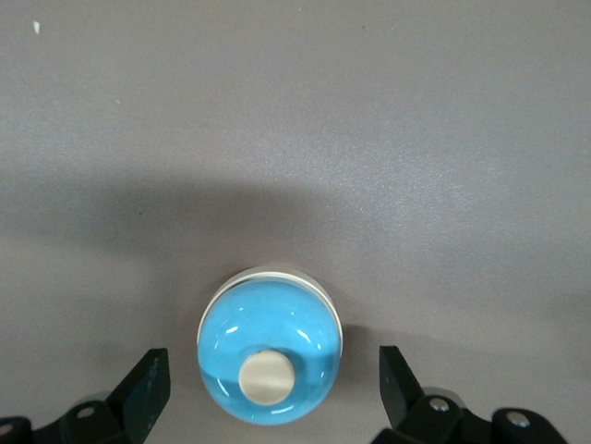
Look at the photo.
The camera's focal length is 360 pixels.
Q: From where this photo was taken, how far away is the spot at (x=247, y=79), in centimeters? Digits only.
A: 15.8
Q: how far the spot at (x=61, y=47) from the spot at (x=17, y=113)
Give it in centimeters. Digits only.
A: 3.5
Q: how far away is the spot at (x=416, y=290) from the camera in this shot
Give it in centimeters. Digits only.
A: 16.7
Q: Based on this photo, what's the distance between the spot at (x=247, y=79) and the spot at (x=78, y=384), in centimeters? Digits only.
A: 16.1
